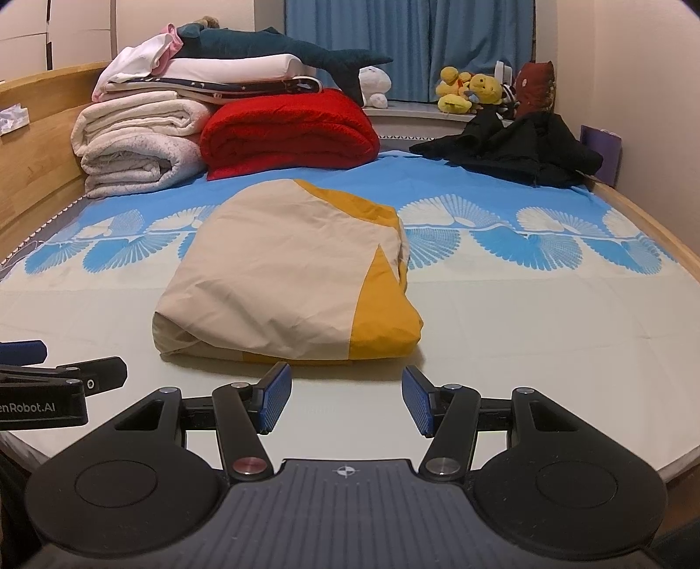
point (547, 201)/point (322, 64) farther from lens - point (322, 64)
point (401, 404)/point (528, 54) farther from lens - point (528, 54)
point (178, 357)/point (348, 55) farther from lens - point (348, 55)
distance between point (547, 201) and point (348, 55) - 80.3 centimetres
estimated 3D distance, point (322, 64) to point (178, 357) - 106.8 centimetres
